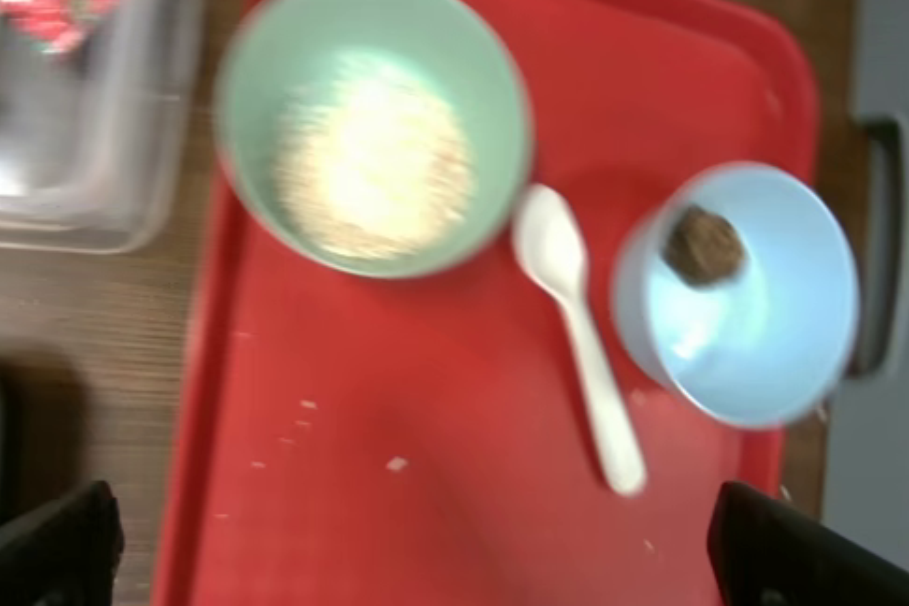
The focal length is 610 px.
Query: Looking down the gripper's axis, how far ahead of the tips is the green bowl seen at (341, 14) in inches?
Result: 7.9
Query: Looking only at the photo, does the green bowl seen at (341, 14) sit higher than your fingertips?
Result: yes
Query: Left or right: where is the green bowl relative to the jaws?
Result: left
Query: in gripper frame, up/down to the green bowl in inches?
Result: up by 2.7
